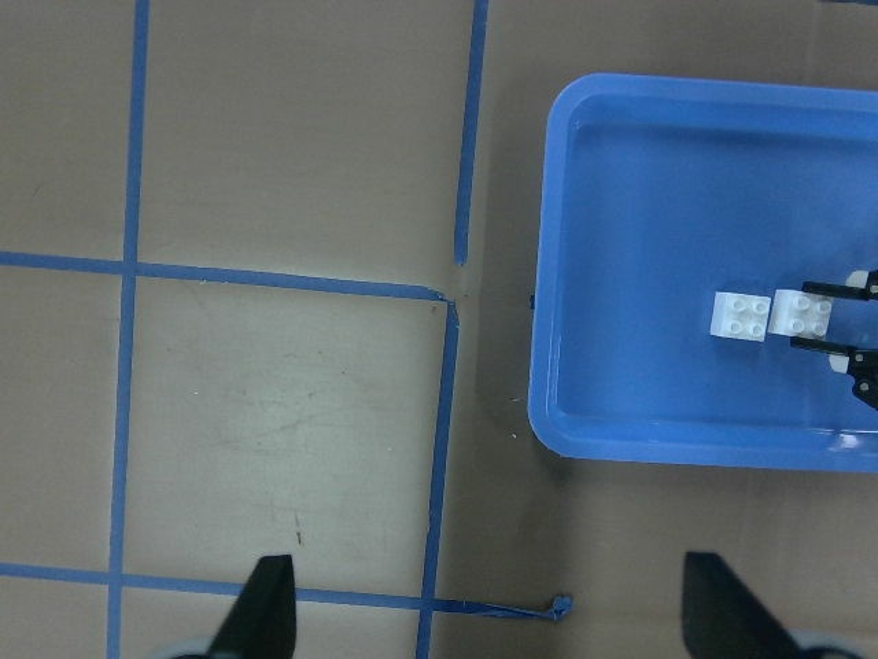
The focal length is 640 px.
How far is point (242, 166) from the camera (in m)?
0.467
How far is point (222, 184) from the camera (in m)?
0.468
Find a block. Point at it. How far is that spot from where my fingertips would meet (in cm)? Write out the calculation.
Where the fingertips would meet: at (491, 560), depth ≈ 16.0 cm
Block: at (738, 315), depth ≈ 45.5 cm
Forward = object depth − fingertip depth = 45.5 − 16.0 = 29.5 cm
Right of the fingertips ≈ 19.9 cm
Down from the fingertips ≈ -7.0 cm
Total distance = √(forward² + right² + down²) = √(29.5² + 19.9² + (-7.0)²) = 36.3 cm
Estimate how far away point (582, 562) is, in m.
0.493
